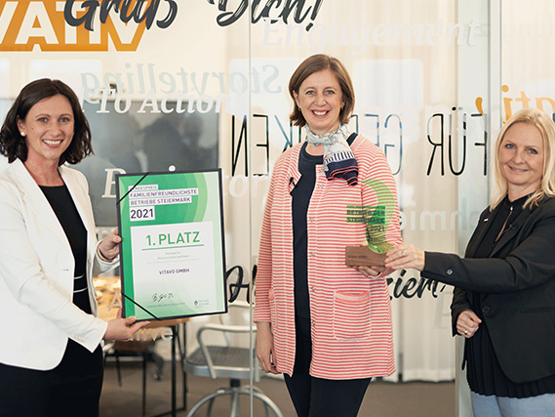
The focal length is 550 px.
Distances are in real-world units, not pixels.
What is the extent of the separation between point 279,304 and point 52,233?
33.3 inches

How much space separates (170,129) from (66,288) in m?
1.19

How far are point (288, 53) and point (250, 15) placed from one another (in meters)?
0.28

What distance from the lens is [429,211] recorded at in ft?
9.67

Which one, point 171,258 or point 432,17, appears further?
point 432,17

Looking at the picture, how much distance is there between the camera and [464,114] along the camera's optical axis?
9.63 ft

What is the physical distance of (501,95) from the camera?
293 centimetres

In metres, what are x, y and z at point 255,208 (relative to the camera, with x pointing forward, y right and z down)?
(2.91, -0.12, 0.00)

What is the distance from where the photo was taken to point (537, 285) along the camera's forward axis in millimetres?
1916

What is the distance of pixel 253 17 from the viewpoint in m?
2.89

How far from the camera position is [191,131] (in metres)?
2.90

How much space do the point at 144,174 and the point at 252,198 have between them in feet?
2.89

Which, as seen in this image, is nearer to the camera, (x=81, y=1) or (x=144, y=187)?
(x=144, y=187)

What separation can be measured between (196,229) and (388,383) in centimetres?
147

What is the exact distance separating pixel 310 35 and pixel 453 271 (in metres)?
1.57

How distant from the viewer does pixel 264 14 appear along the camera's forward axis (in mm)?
2892

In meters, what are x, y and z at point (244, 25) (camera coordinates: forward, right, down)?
(2.89, -0.17, -0.96)

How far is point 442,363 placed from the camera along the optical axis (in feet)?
9.76

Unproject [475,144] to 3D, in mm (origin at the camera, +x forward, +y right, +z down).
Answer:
(2944, 1063, -346)

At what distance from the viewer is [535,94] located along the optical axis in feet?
9.66

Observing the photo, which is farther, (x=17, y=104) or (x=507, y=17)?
(x=507, y=17)
